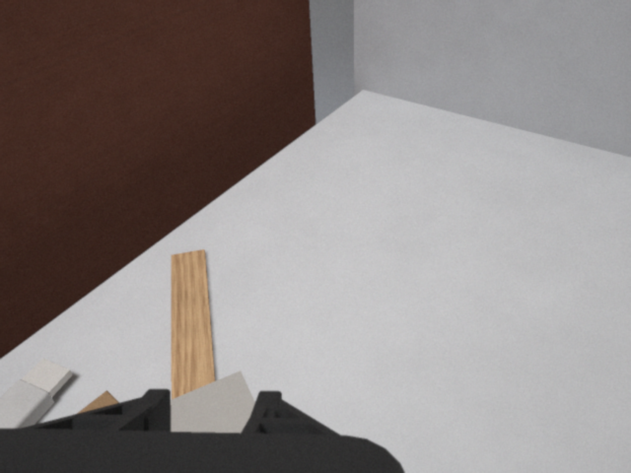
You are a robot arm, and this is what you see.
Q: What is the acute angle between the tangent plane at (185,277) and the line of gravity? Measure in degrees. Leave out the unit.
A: 90
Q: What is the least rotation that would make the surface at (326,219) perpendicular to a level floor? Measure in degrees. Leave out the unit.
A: 90
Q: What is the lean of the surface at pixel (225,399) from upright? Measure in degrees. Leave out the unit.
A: 90
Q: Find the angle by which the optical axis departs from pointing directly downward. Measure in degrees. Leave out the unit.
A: 50
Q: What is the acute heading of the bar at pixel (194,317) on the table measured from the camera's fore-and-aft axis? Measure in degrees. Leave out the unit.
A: 9
